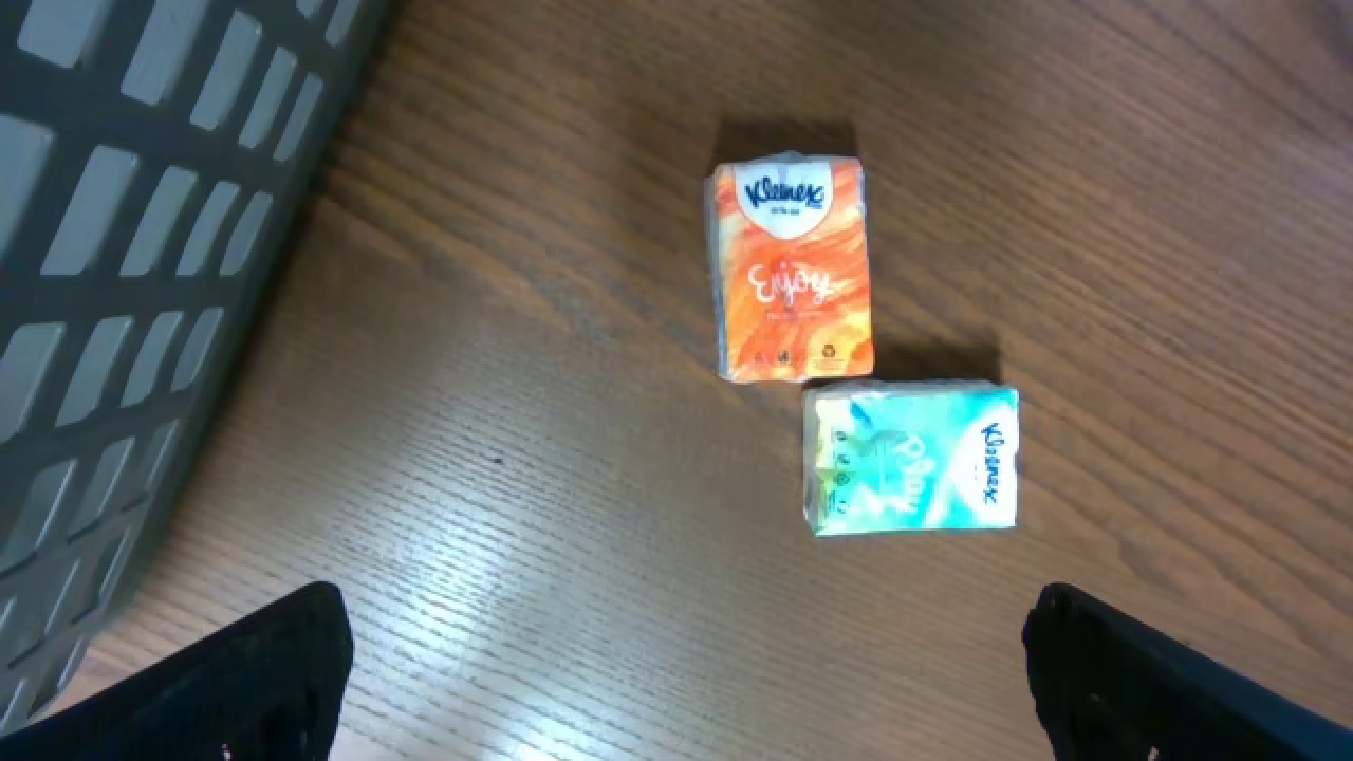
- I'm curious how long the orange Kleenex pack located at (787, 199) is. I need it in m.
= 0.076
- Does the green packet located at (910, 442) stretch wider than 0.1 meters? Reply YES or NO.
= NO.
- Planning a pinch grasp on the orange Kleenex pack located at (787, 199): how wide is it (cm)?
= 5.3
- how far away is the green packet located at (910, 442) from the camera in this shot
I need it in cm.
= 23.7
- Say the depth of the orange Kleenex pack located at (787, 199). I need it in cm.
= 22.9
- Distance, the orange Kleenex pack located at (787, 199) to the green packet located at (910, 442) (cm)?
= 9.3
